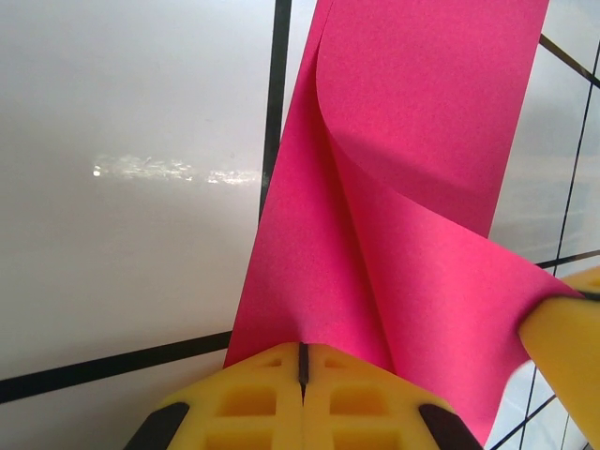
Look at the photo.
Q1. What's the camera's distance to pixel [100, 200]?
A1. Pixel [100, 200] sits about 0.06 m away.

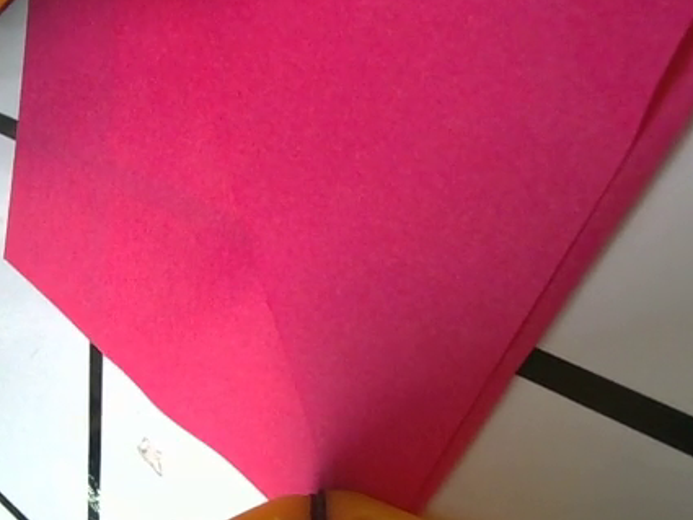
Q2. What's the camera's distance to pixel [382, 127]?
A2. Pixel [382, 127] sits about 0.07 m away.

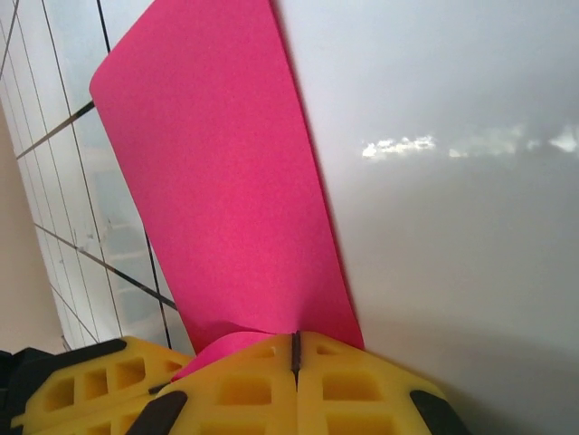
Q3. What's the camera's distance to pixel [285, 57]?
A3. Pixel [285, 57] sits about 0.08 m away.

